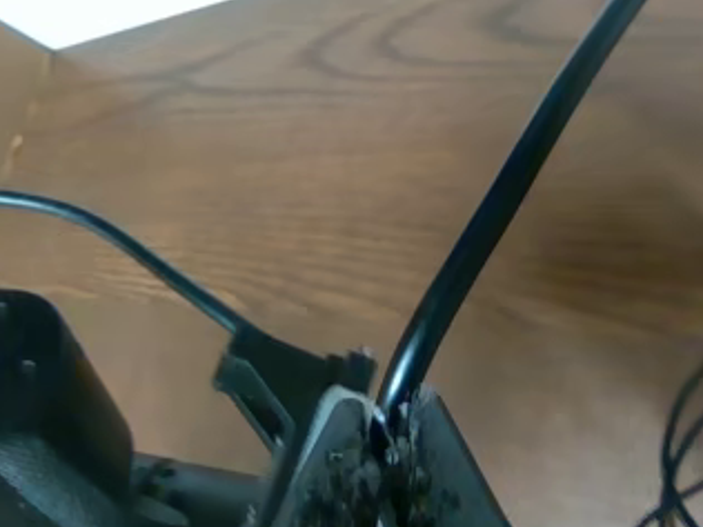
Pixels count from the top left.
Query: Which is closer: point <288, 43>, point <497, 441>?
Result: point <497, 441>
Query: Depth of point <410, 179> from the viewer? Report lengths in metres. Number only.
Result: 0.577
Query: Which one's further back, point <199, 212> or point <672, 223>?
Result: point <199, 212>
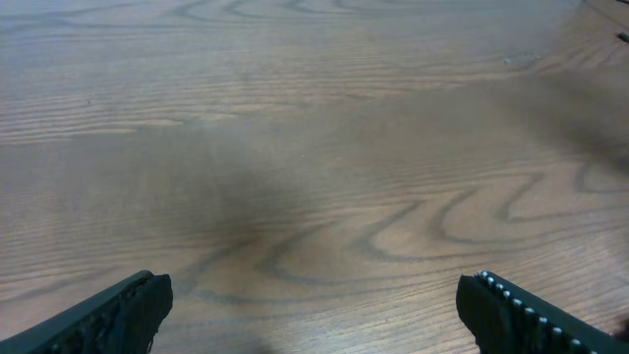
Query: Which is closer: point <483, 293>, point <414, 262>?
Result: point <483, 293>
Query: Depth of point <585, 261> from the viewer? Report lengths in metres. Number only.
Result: 0.391
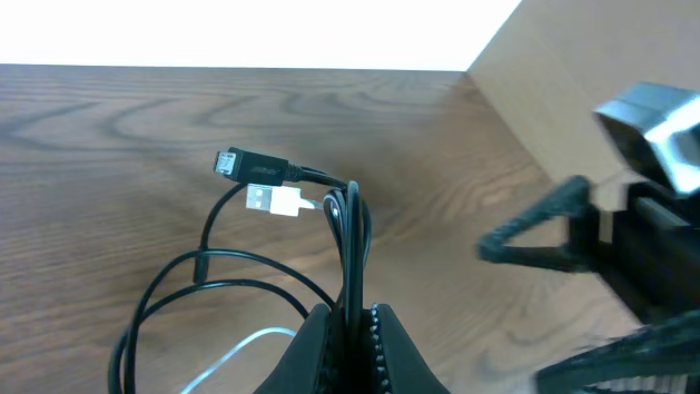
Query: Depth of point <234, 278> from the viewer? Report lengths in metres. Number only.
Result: 0.386
